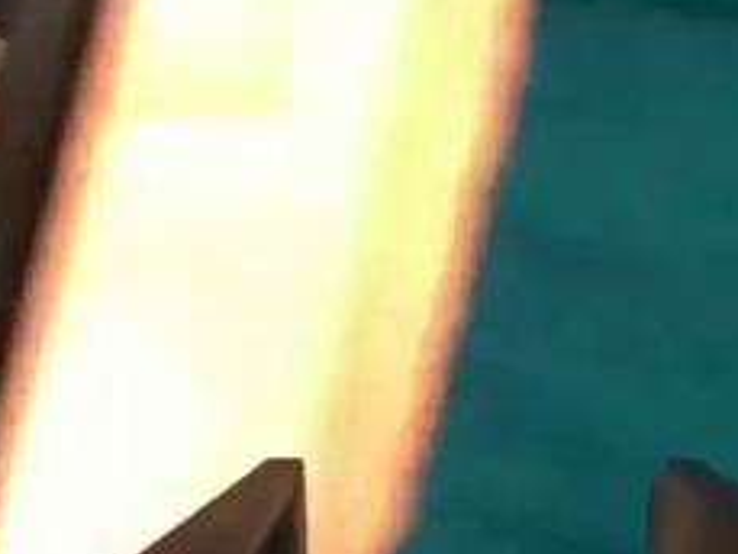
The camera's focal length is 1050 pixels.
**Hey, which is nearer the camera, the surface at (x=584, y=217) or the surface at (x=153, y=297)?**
surface at (x=584, y=217)

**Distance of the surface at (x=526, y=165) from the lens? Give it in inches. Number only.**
7.0

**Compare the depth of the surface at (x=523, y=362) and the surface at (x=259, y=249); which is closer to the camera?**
surface at (x=523, y=362)

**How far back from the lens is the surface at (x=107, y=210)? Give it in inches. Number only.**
8.4

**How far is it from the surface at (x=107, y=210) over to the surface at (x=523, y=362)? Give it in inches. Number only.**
3.7

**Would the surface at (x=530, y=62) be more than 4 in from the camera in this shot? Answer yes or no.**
yes

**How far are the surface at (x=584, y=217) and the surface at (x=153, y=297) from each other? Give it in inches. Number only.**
3.3

